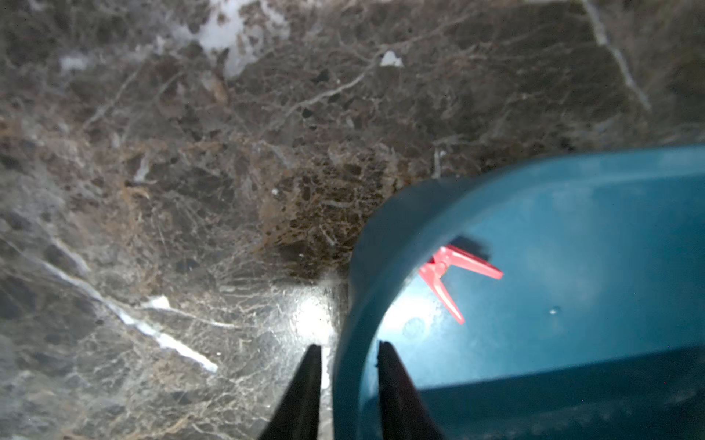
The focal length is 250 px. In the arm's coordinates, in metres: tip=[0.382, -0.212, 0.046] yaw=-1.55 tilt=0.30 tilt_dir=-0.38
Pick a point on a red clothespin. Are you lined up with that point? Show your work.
Red clothespin: pixel (449, 257)
Spot straight below the gripper: (339, 310)
Offset right in the image: about 0.049 m
Offset up in the image: about 0.028 m
Image right, in the arm's axes = (cos(yaw), sin(yaw)) = (cos(-1.55), sin(-1.55)) = (0.021, -1.000)
Image up, in the arm's axes = (-sin(yaw), cos(yaw)) = (1.000, 0.021)
Move = offset right * image right + offset up * image up = 0.049 * (0.021, -1.000) + 0.028 * (1.000, 0.021) = (0.029, -0.048) m
New position = tip + move = (0.382, -0.212) + (0.029, -0.048) = (0.411, -0.260) m
Length of the move = sqrt(0.029^2 + (-0.048)^2) = 0.056 m
Lined up (within 0.02 m)? 0.056 >= 0.02, so no
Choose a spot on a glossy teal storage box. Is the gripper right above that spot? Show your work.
Glossy teal storage box: pixel (574, 355)
Spot straight below the gripper: (339, 310)
Offset right in the image: about 0.133 m
Offset up in the image: about -0.035 m
Image right, in the arm's axes = (cos(yaw), sin(yaw)) = (cos(-1.55), sin(-1.55)) = (0.021, -1.000)
Image up, in the arm's axes = (-sin(yaw), cos(yaw)) = (1.000, 0.021)
Move = offset right * image right + offset up * image up = 0.133 * (0.021, -1.000) + (-0.035) * (1.000, 0.021) = (-0.032, -0.134) m
New position = tip + move = (0.382, -0.212) + (-0.032, -0.134) = (0.350, -0.346) m
Length of the move = sqrt((-0.032)^2 + (-0.134)^2) = 0.138 m
Lined up (within 0.02 m)? 0.138 >= 0.02, so no
